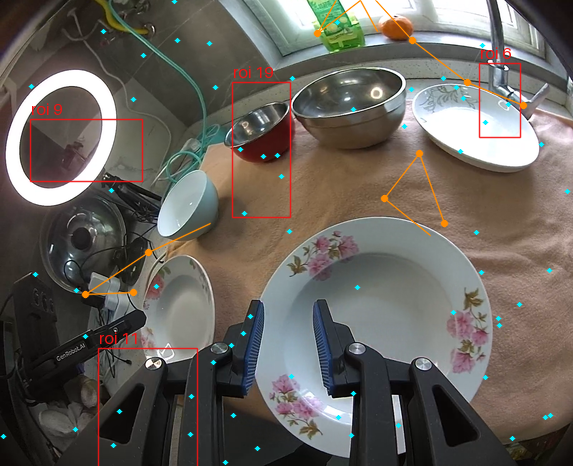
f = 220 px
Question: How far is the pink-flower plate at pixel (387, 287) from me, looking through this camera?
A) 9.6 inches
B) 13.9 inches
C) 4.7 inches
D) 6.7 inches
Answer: D

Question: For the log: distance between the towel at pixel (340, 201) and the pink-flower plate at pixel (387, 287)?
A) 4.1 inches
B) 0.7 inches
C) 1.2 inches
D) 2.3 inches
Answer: A

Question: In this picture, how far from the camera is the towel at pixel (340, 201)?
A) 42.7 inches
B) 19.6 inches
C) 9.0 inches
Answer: C

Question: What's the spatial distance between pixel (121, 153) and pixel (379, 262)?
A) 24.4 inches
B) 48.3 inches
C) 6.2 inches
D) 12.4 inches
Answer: A

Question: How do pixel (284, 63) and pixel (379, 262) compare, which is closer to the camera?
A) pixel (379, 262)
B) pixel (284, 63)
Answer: A

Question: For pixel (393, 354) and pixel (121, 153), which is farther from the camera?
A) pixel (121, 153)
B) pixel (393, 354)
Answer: A

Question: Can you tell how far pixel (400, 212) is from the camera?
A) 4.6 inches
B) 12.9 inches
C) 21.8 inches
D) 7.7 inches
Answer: D

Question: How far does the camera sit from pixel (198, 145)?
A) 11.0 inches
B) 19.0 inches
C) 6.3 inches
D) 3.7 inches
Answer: B

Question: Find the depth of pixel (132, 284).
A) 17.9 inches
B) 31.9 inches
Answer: A

